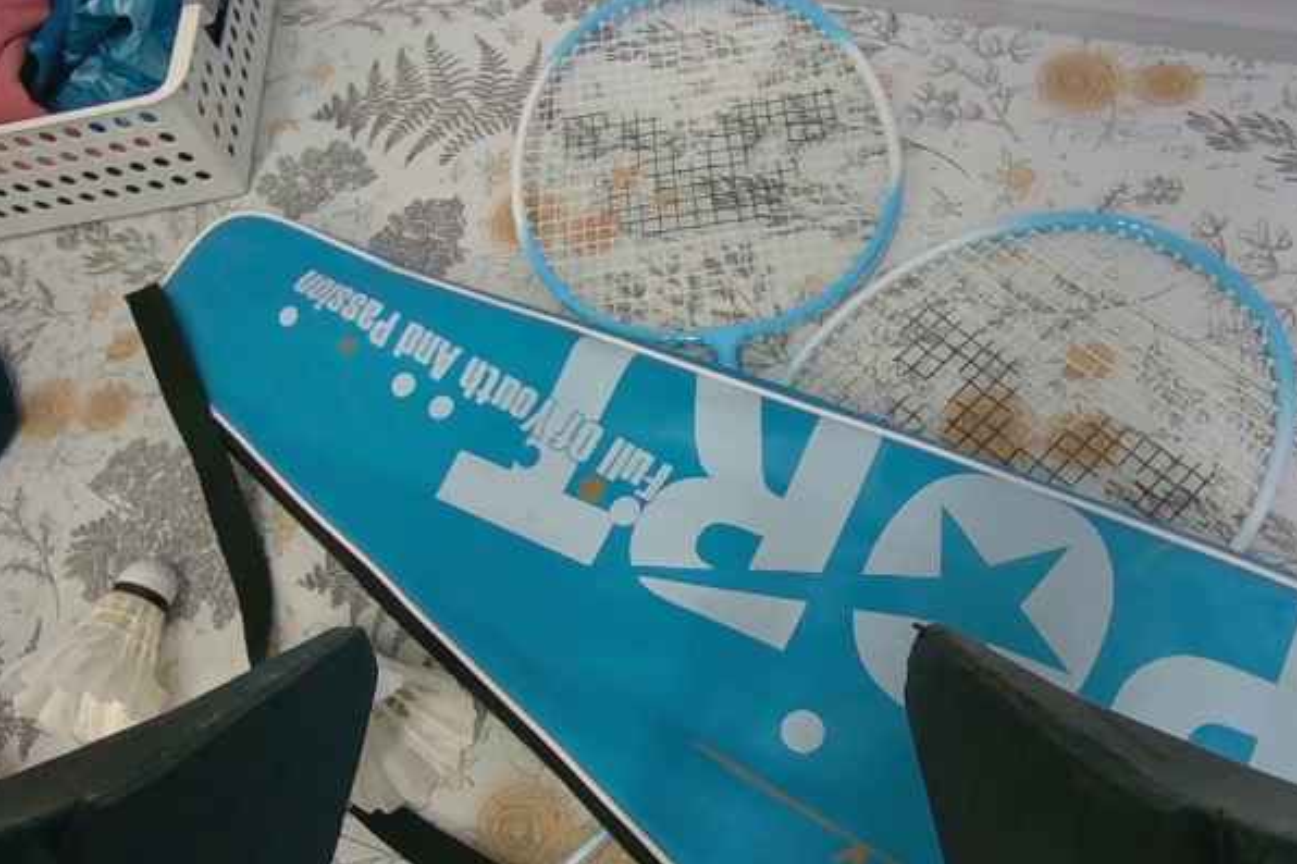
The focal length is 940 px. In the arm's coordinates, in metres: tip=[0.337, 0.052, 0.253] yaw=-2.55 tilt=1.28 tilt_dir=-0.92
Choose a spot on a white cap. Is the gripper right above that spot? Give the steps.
White cap: pixel (146, 573)
Where the gripper would land: (748, 799)
Error right in the image ~ -0.280 m
Error up in the image ~ 0.111 m
Image right, in the arm's axes = (cos(yaw), sin(yaw)) = (cos(-2.55), sin(-2.55)) = (-0.830, -0.558)
Image up, in the arm's axes = (-sin(yaw), cos(yaw)) = (0.558, -0.830)
Move = error right * image right + error up * image up = -0.280 * (-0.830, -0.558) + 0.111 * (0.558, -0.830) = (0.294, 0.064) m
New position = tip + move = (0.337, 0.052) + (0.294, 0.064) = (0.631, 0.116) m
Distance to move = sqrt(0.294**2 + 0.064**2) = 0.301 m
Lined up (within 0.02 m)? 0.301 >= 0.02, so no
